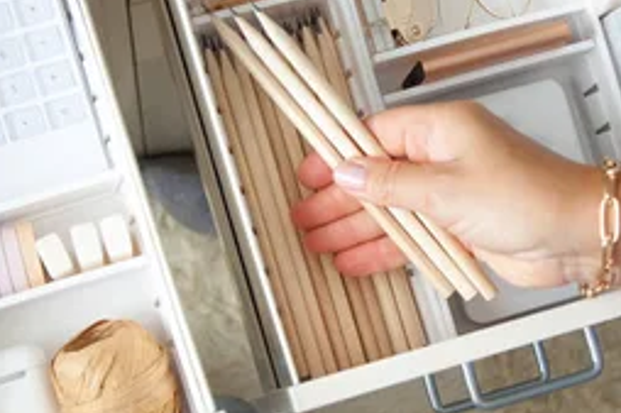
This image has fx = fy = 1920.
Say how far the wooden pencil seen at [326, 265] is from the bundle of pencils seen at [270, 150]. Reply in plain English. The distance separating the wooden pencil seen at [326, 265] and the bundle of pencils seen at [270, 150] is roughly 6.3cm.
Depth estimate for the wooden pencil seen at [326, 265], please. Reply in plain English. The wooden pencil seen at [326, 265] lies at roughly 94.1cm from the camera.
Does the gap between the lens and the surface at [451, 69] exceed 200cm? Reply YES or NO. NO
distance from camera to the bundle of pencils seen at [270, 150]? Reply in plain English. From the viewpoint of this photo, the bundle of pencils seen at [270, 150] is 94.8cm away.
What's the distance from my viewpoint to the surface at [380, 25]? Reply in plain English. In this image, the depth of the surface at [380, 25] is roughly 100.1cm.
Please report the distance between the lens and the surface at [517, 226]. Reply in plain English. From where the picture was taken, the surface at [517, 226] is about 88.4cm away.
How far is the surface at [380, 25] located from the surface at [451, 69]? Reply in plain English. The surface at [380, 25] and the surface at [451, 69] are 4.8cm apart.
